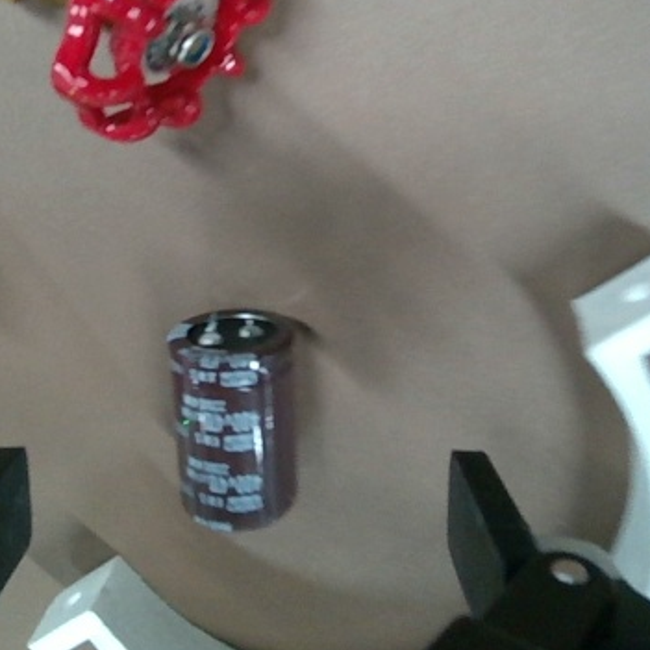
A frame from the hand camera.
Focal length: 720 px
(1) Turn the image a quarter turn counterclockwise. Which of the red-handled valve near (156, 19) or the dark capacitor near (234, 415) would then be further left?
Solution: the red-handled valve
(2) After turning the picture upside down, would the dark capacitor near (234, 415) end up nearer the bottom edge than the red-handled valve near (156, 19)?
Solution: no
